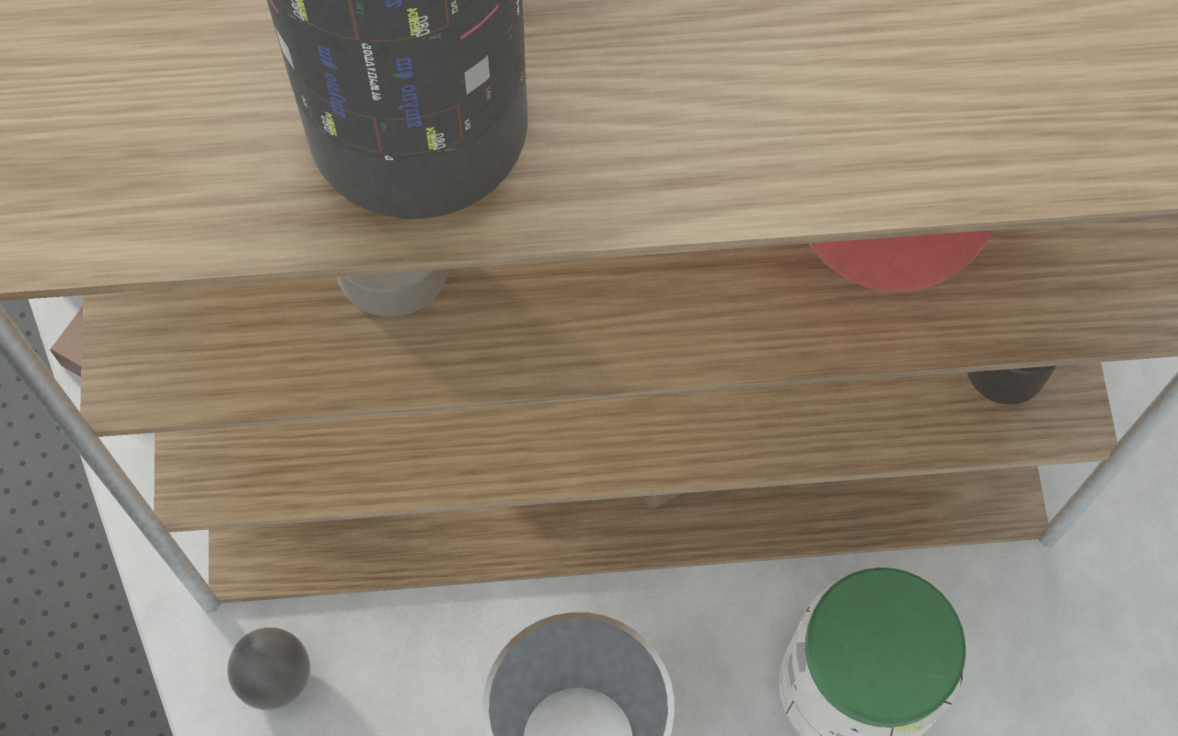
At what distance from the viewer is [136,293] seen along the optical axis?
2.376 ft

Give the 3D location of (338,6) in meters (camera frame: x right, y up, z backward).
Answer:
(-0.068, 0.097, -0.475)

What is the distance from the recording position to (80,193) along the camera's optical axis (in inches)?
23.31

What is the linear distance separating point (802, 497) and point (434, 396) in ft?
1.07

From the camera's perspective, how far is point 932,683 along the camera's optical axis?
83.5cm

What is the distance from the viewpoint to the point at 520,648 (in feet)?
2.80

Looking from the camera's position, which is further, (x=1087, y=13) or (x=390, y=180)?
(x=1087, y=13)

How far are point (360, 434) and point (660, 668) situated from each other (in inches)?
7.15

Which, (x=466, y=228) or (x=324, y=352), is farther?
(x=324, y=352)

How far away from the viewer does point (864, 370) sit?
71.4cm

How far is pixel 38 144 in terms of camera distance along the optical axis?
599 mm

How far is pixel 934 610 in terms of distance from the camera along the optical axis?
84.8 centimetres

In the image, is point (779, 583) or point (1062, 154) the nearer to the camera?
point (1062, 154)

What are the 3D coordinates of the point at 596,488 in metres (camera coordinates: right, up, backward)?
(0.004, -0.057, -0.833)

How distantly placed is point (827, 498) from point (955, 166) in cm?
39.9

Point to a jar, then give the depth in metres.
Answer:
[873, 658], 0.839 metres

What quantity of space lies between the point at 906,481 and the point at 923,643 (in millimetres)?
151

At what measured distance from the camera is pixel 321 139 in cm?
56.1
